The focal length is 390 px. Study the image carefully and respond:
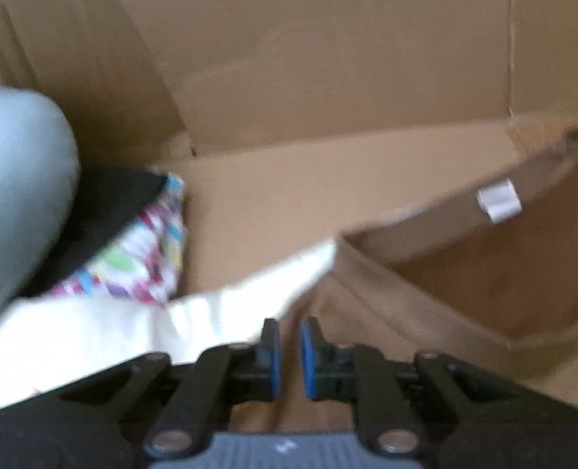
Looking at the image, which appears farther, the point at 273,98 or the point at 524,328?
the point at 273,98

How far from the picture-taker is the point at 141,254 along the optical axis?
237mm

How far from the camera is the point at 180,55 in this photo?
0.28 metres

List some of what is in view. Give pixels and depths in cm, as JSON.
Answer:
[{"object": "patterned folded cloth", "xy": [143, 254], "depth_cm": 23.8}, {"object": "white bedding", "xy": [91, 338], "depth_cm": 17.8}]

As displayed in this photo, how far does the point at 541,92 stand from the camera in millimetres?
270

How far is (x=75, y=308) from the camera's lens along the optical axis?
0.611 feet

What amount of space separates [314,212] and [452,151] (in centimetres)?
12.7

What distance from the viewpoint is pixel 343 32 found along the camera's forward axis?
0.858 ft

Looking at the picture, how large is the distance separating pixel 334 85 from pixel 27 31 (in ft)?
0.86

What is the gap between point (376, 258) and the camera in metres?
0.20

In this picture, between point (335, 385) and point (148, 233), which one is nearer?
point (335, 385)

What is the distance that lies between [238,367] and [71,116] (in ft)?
1.03

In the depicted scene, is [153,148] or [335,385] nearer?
[335,385]

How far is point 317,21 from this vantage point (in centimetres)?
25.6

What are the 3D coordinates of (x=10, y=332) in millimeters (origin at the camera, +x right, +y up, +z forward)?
(-151, -52, 163)

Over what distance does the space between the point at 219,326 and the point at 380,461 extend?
168 millimetres

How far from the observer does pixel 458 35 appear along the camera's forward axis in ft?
0.82

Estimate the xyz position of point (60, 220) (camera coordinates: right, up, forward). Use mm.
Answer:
(-147, 9, 217)
